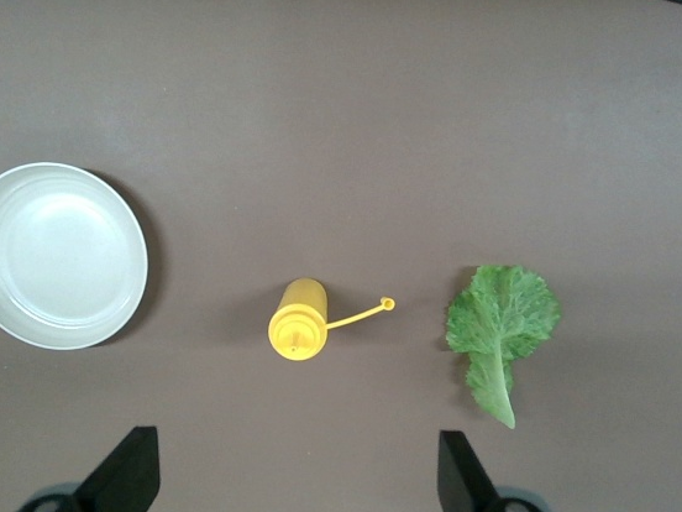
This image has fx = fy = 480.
Q1. I want to know how far pixel (115, 385) is from the green lettuce leaf located at (500, 328). Measure in cm. A rough figure will do.
A1. 44 cm

Q2. Distance between the cream plate located at (53, 254) and the yellow squeeze bottle located at (298, 320) please
Measure in cm. A rough figure will do.
A2. 32 cm

Q3. How far is the yellow squeeze bottle located at (298, 320) from me, looking through this camera? Measure in cm. A rough figure will do.
A3. 38 cm

Q4. Depth to the green lettuce leaf located at (500, 328), please. Measure in cm. A rough figure will do.
A4. 50 cm

Q5. How far back from the lens is the cream plate located at (53, 254)? Measure in cm. A rough figure will do.
A5. 51 cm

